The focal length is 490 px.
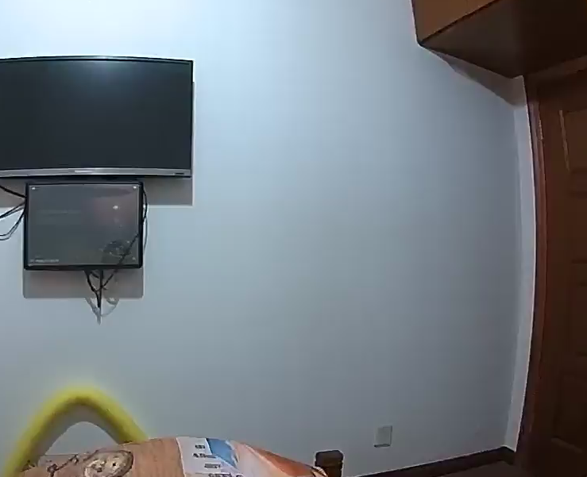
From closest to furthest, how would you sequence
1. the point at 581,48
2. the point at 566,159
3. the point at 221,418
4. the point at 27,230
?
the point at 27,230 < the point at 221,418 < the point at 581,48 < the point at 566,159

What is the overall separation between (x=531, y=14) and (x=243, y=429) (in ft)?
6.704

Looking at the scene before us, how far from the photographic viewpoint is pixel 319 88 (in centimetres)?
194.7

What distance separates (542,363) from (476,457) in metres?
0.590

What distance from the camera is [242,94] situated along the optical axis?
5.940 feet

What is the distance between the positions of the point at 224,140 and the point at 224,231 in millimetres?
341

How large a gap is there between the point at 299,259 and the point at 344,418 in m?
0.687

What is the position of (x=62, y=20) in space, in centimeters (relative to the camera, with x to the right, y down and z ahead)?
(-80.0, -86.3, 155.7)

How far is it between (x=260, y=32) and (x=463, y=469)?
222.2cm

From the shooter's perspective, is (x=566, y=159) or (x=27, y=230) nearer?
(x=27, y=230)

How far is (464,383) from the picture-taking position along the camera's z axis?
220.0 centimetres

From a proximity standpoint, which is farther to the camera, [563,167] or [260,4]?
[563,167]

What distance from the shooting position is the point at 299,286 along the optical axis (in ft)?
6.093

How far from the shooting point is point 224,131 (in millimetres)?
1774

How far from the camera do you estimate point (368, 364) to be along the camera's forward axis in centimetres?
197.2

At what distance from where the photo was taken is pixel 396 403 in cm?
203.1

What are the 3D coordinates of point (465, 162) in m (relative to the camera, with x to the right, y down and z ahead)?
(0.825, -0.390, 2.242)

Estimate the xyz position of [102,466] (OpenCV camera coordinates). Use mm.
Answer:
(-338, 401, 753)

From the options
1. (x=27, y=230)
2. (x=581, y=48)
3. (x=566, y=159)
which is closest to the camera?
(x=27, y=230)

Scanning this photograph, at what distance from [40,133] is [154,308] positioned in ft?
2.379

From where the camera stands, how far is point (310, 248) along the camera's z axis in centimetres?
188.4

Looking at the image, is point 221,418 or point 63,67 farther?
point 221,418

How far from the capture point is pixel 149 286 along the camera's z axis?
162.9 centimetres
